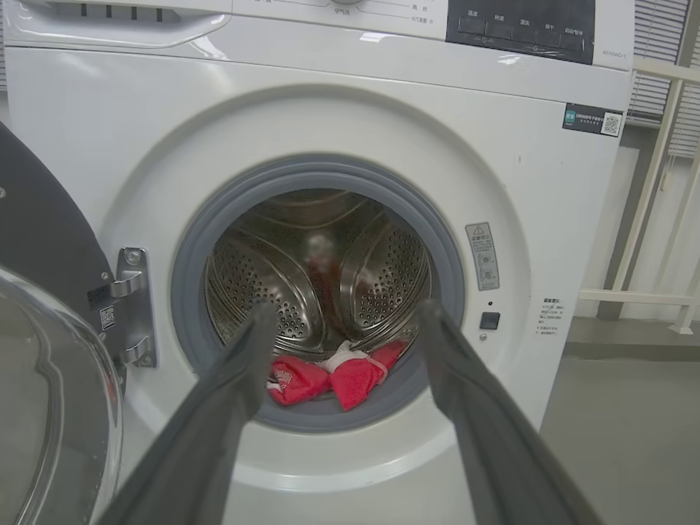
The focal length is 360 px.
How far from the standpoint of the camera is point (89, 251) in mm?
313

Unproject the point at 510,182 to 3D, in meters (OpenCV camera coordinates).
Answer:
(0.170, -0.084, 0.381)

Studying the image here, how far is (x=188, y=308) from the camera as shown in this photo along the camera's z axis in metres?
0.403

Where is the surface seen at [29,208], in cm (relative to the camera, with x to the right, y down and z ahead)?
(-24.0, -4.1, 25.7)

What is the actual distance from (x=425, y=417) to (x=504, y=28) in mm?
443

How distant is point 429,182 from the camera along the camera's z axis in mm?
392

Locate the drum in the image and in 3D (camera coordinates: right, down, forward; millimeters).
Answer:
[316, 256], at (-73, -13, 780)

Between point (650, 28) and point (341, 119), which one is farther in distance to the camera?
point (650, 28)

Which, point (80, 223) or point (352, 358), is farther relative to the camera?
point (352, 358)

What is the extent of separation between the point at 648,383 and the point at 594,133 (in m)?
1.309

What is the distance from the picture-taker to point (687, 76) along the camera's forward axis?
1068 mm

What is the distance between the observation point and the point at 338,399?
0.479m

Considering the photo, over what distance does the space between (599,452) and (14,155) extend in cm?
123.5

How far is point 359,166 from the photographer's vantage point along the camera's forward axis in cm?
38.2

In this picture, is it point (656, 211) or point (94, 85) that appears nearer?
point (94, 85)

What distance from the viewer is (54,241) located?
0.911 feet

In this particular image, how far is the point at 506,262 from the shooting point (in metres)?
0.421

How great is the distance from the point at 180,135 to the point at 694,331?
6.384 feet
